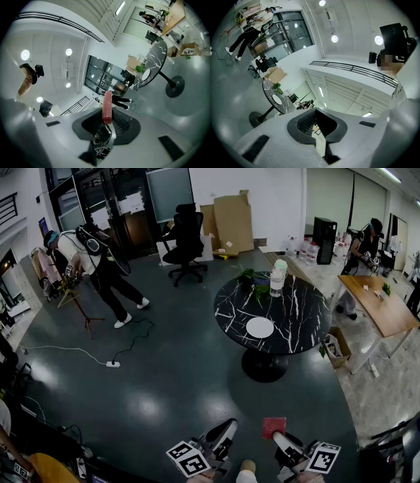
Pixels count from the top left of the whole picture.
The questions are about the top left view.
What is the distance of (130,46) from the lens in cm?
264.2

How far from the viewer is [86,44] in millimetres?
3463

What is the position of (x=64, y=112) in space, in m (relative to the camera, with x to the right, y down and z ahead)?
(-3.833, 2.638, 3.382)

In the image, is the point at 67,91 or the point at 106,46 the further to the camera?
the point at 67,91

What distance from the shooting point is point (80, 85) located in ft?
17.809

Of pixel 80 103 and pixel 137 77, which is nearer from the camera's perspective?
pixel 137 77

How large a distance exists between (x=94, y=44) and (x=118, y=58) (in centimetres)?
240.0

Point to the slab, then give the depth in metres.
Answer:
[107, 107], 0.097 metres

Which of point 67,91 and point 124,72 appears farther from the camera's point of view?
point 67,91

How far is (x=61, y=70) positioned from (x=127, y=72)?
187.26 inches

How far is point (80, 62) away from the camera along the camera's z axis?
4.090m

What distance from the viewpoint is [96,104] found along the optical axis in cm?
502.3

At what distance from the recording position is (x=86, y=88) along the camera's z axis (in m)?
5.390

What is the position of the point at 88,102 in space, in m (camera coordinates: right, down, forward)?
(-1.920, 2.000, 4.909)

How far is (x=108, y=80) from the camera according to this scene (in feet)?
14.524

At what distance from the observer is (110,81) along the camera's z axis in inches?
171.67

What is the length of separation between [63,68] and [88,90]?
10.635ft

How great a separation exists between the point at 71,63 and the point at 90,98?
4.154 meters
